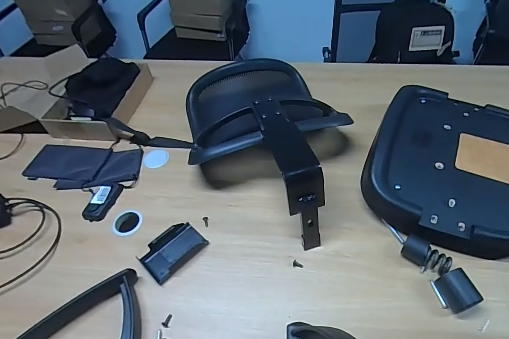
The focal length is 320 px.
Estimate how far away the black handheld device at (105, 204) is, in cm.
77.5
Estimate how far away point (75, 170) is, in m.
0.840
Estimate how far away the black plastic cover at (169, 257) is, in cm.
68.6
